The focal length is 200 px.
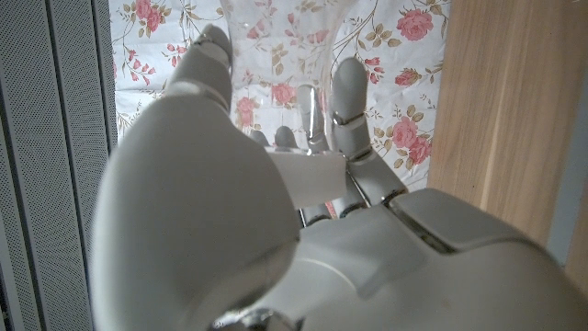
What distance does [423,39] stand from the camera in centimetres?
42.5

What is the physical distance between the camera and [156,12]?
1.797ft

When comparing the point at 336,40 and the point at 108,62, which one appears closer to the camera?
the point at 336,40

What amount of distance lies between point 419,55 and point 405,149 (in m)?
0.180

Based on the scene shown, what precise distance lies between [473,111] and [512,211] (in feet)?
0.499

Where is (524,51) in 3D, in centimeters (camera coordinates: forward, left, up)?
(24.1, -27.6, 12.8)

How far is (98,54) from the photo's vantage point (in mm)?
1141

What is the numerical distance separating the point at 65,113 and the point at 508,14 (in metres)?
1.608

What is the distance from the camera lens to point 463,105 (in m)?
0.347

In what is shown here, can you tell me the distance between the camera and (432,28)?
0.419m

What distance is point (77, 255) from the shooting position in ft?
3.614

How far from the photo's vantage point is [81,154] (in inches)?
43.32

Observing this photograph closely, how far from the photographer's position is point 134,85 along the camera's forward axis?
0.586 m

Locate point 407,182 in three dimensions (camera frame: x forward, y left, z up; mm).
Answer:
(462, -266, -25)

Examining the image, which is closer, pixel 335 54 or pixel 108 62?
pixel 335 54

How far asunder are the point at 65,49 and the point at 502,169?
167.4cm
